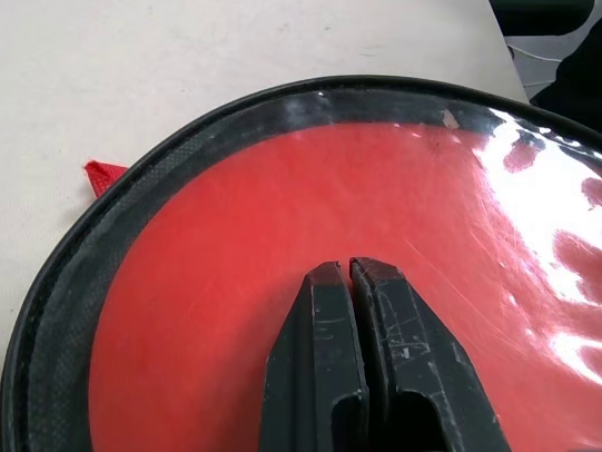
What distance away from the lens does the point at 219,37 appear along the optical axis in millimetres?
208

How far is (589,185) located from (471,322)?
6.9 centimetres

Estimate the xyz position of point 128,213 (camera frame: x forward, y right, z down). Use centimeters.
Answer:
(11.9, -4.7, -0.4)

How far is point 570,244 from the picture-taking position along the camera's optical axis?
125mm

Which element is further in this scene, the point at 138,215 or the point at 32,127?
the point at 32,127

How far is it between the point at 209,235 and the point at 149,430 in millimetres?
49

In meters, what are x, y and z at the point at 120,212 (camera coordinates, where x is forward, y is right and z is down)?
(0.118, -0.049, -0.004)

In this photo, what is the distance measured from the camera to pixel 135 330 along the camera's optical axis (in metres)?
0.101

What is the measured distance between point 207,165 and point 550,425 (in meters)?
0.110

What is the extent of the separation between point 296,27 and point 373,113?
0.091 metres

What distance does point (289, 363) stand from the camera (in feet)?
0.222

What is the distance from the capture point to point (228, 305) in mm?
106

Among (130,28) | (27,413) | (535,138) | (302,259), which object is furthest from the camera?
(130,28)

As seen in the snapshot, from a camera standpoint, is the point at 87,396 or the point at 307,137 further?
the point at 307,137

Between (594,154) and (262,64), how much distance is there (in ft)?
0.445

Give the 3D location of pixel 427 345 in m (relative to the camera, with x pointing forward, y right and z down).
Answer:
(0.067, 0.019, 0.018)

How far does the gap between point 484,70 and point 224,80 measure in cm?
11.7

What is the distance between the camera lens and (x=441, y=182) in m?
0.134

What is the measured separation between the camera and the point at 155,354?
9.8 cm

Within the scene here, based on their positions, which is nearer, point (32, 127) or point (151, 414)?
point (151, 414)

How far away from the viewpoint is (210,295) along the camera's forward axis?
107 mm

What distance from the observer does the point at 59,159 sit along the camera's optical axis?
0.155 metres

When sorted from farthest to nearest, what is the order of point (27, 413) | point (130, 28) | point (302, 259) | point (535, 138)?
point (130, 28), point (535, 138), point (302, 259), point (27, 413)
